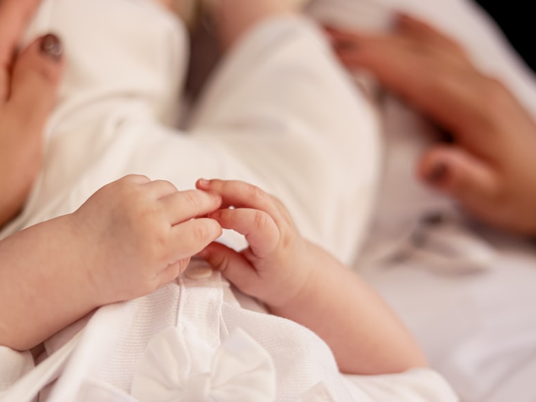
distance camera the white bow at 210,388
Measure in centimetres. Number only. 37.5
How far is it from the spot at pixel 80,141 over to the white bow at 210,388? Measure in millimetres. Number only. 196
